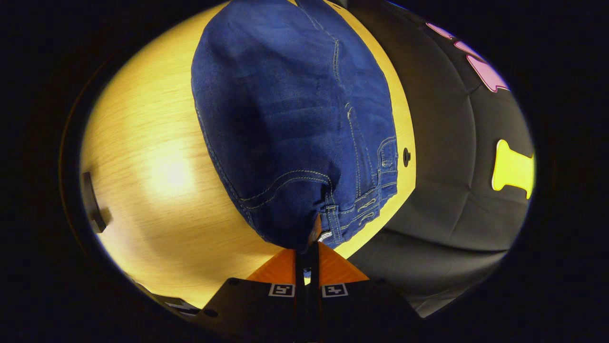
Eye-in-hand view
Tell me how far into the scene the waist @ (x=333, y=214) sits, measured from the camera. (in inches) ~6.1 in.
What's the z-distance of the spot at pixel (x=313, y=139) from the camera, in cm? ~13.5 cm.
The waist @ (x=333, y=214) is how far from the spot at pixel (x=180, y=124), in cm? ~17.0 cm.
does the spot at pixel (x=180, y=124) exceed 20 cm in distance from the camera No.
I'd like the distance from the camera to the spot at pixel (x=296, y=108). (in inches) ~4.8 in.
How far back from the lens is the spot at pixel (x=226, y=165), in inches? ~3.9 in.
